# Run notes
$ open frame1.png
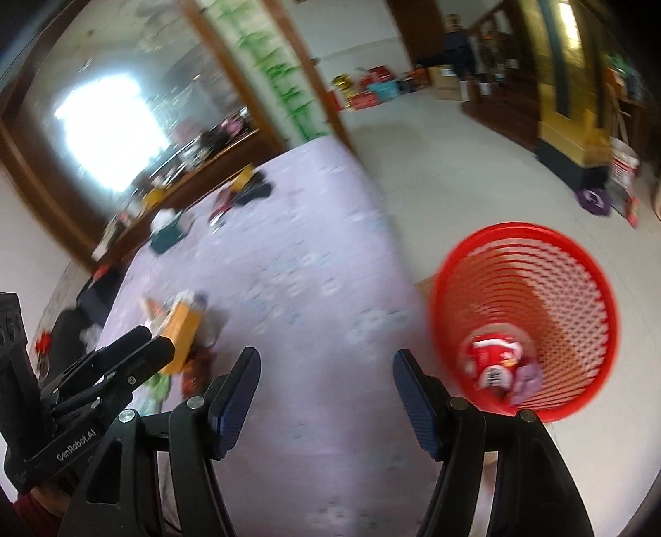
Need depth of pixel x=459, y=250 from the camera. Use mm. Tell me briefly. The depth of pixel x=459, y=250 is 235 mm.
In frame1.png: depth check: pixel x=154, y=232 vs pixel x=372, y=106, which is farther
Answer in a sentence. Comparing pixel x=154, y=232 with pixel x=372, y=106, the object at greater depth is pixel x=372, y=106.
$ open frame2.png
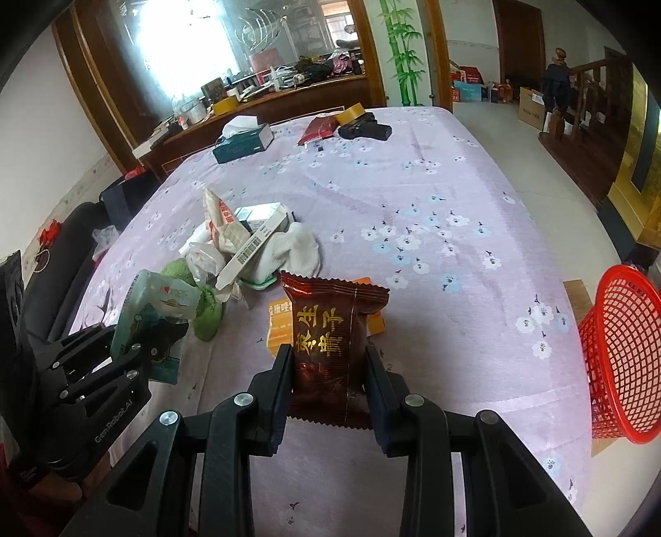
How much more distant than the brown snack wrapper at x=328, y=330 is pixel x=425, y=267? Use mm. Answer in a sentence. Along the optical axis, pixel x=425, y=267 is offset behind the brown snack wrapper at x=328, y=330 by 141 mm.
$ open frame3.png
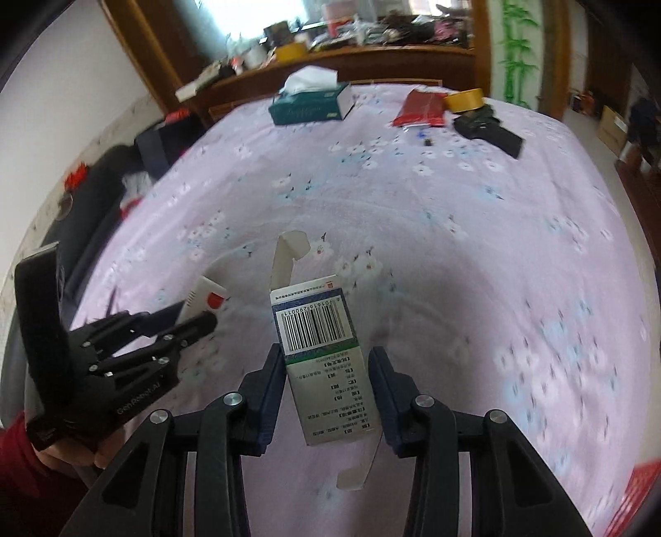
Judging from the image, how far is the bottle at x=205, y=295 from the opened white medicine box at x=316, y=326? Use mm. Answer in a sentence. The estimated distance from the opened white medicine box at x=316, y=326 to the bottle at x=205, y=295 is 111 mm.
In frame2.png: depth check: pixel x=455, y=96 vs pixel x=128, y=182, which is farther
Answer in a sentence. Comparing how far pixel x=455, y=96 and pixel x=128, y=182 are from the camera, the farther is pixel x=455, y=96.
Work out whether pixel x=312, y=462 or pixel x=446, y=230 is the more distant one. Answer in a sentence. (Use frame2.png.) Looking at pixel x=312, y=462 and pixel x=446, y=230, the one further back is pixel x=446, y=230.
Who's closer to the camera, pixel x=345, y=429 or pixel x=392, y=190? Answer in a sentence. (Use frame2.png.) Of pixel x=392, y=190 and pixel x=345, y=429, the one nearer the lens is pixel x=345, y=429.
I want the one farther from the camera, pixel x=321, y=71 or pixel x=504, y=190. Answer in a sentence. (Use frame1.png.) Comparing pixel x=504, y=190 and pixel x=321, y=71, the more distant object is pixel x=321, y=71.
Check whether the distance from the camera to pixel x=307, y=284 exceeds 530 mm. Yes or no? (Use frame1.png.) no
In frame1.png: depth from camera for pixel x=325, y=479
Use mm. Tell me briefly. Pixel x=325, y=479 lies at roughly 179 mm from the camera.
